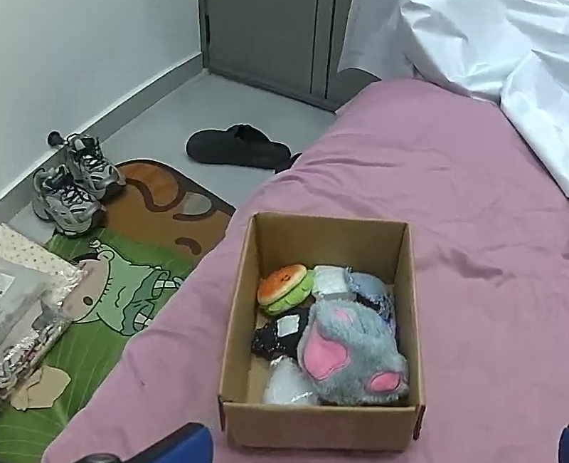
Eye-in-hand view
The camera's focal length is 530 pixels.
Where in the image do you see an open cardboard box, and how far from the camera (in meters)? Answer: <322, 424>, 0.37 m
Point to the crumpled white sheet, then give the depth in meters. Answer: <507, 39>, 0.83 m
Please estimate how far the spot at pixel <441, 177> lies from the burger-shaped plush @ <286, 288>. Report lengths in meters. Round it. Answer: 0.29 m
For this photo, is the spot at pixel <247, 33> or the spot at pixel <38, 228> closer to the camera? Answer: the spot at pixel <38, 228>
